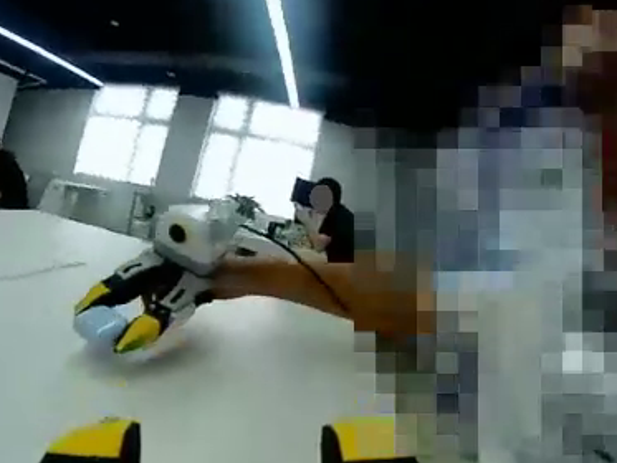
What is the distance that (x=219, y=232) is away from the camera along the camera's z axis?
326 millimetres

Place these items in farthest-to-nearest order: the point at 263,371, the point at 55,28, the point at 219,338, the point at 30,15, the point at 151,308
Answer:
the point at 55,28
the point at 30,15
the point at 219,338
the point at 263,371
the point at 151,308

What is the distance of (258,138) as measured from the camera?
14.931 ft

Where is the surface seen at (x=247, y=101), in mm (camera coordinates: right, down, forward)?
(-781, -1817, 4585)

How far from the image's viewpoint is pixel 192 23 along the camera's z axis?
2.92 m

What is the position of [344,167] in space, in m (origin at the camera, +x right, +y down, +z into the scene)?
(0.504, -0.845, 4.620)

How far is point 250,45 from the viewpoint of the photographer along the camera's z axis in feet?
10.85

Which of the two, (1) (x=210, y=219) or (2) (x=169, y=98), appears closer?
(1) (x=210, y=219)

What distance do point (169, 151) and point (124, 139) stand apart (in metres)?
0.76

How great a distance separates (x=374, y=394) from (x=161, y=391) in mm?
237

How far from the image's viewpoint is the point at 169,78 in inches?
162.75

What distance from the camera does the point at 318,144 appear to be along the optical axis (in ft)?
15.16

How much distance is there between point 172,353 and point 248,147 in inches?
174.56

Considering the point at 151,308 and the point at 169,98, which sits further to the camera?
the point at 169,98

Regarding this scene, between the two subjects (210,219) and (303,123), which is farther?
(303,123)

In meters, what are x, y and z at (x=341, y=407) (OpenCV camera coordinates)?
(0.040, 0.173, 0.318)

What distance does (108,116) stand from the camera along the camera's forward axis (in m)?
4.40

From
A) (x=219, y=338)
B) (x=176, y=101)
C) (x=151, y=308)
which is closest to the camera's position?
(x=151, y=308)

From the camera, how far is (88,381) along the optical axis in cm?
22.5

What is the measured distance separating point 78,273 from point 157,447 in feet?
1.35

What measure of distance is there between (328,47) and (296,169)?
1.80 meters

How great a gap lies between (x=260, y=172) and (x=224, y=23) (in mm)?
2063

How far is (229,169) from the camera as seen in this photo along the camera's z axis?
14.801 ft
